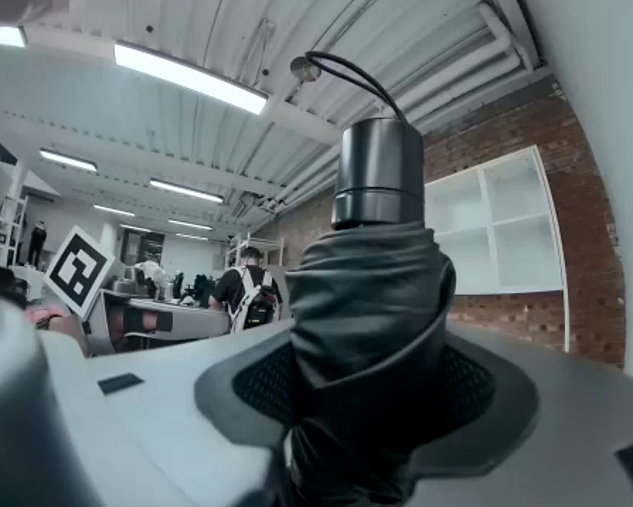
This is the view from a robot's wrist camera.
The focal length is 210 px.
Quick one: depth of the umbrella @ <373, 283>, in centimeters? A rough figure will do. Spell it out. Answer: Seven centimetres
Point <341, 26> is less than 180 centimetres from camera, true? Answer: Yes
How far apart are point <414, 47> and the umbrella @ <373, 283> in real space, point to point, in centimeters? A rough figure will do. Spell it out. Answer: One hundred seventy-seven centimetres
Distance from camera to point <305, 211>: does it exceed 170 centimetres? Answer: Yes
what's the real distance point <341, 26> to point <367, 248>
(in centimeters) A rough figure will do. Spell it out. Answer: One hundred sixty-six centimetres
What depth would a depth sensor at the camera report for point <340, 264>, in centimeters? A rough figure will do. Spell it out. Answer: Eight centimetres
